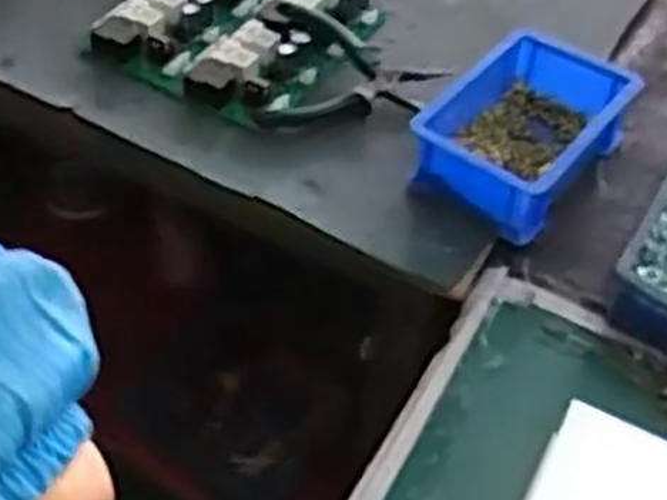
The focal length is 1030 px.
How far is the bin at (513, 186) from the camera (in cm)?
71.1
